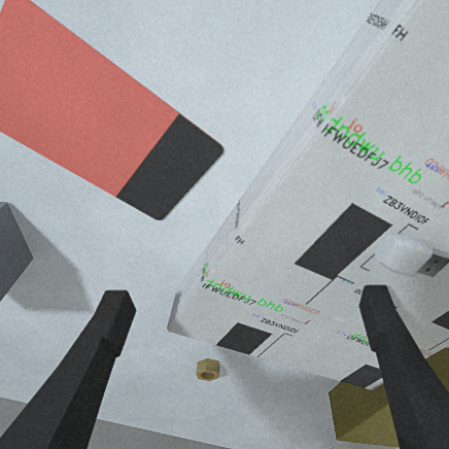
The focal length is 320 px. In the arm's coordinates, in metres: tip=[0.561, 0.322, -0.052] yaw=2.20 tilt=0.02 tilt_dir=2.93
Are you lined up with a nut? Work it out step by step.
Nut: at (208, 367)
Going straight down, the gripper lands at: (247, 284)
Offset right in the image ≈ -0.035 m
Offset up in the image ≈ -0.118 m
Image right, in the arm's axes = (cos(yaw), sin(yaw)) = (cos(2.20), sin(2.20)) = (-0.589, 0.808)
Image up, in the arm's axes = (-sin(yaw), cos(yaw)) = (-0.808, -0.589)
Move = offset right · image right + offset up · image up = -0.035 · (-0.589, 0.808) + (-0.118) · (-0.808, -0.589) = (0.116, 0.041) m
Target = tip + move = (0.561, 0.322) + (0.116, 0.041) = (0.677, 0.363) m
Distance to move = √(0.116² + 0.041²) = 0.123 m
Lined up (within 0.02 m)? 0.123 ≥ 0.02, so no
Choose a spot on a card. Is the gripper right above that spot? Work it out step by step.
Card: at (87, 112)
Going straight down, the gripper lands at: (247, 284)
Offset right in the image ≈ -0.059 m
Offset up in the image ≈ 0.074 m
Image right, in the arm's axes = (cos(yaw), sin(yaw)) = (cos(2.20), sin(2.20)) = (-0.589, 0.808)
Image up, in the arm's axes = (-sin(yaw), cos(yaw)) = (-0.808, -0.589)
Move = offset right · image right + offset up · image up = -0.059 · (-0.589, 0.808) + 0.074 · (-0.808, -0.589) = (-0.025, -0.091) m
Target = tip + move = (0.561, 0.322) + (-0.025, -0.091) = (0.536, 0.231) m
Distance to move = √((-0.025)² + (-0.091)²) = 0.094 m
Lined up (within 0.02 m)? 0.094 ≥ 0.02, so no
